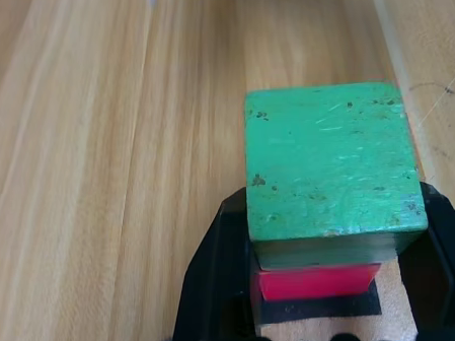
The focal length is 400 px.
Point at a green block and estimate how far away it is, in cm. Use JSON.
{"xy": [334, 193], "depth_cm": 8.8}
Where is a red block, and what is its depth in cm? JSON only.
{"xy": [312, 283], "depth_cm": 13.1}
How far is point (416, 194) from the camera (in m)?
0.088
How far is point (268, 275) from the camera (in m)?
0.118
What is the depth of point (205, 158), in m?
0.192
